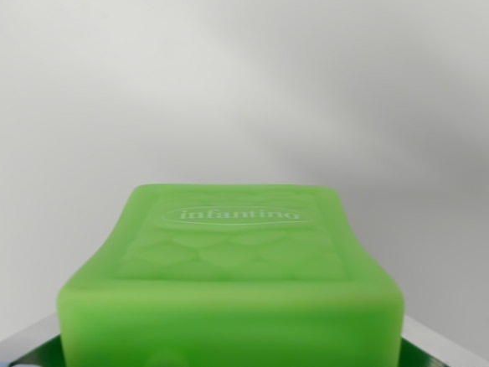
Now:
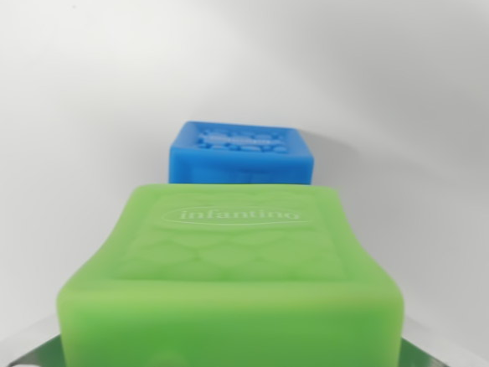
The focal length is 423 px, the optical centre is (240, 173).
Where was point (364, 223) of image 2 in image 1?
out of view
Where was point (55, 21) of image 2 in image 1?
out of view
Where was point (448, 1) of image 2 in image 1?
out of view
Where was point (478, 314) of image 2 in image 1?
[258, 24]
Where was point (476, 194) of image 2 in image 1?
out of view
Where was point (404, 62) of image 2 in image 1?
out of view
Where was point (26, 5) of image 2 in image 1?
out of view
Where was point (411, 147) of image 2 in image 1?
out of view
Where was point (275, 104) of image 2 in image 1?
out of view
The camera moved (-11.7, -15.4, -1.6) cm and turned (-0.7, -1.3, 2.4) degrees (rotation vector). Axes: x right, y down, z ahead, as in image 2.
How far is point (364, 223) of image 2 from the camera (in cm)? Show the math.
Match in image 1: out of view, so can't triangulate
Depth by eye ≈ 21.5 cm
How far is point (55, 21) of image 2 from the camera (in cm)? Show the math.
Match in image 1: out of view, so can't triangulate
Depth by eye ≈ 19.0 cm
